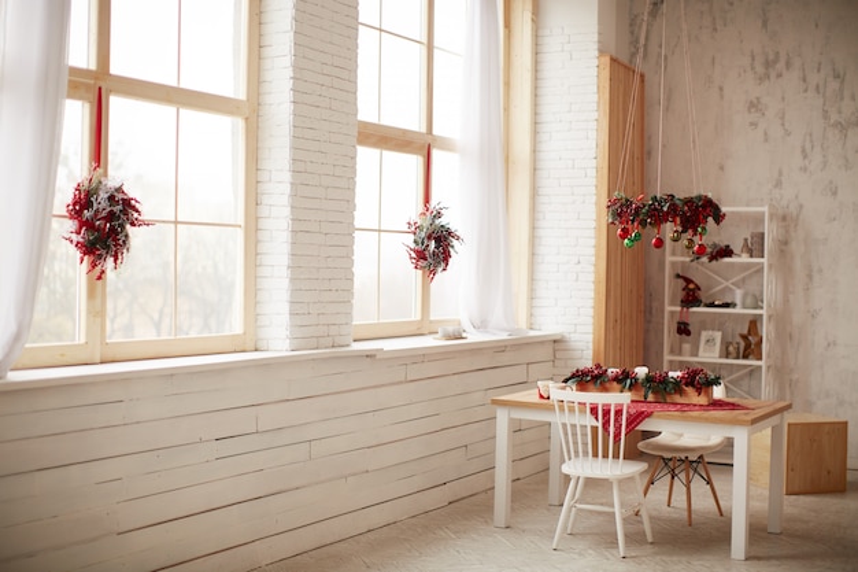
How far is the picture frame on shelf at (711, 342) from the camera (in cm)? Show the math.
Edges: (710, 330), (710, 358)
Real size: about 24.9 cm
Size in the image = 358 - 330 = 28 px
Focal length: about 1040 px
Depth = focal length * real size / size in the image = 1040 * 24.9 / 28 = 924.9 cm
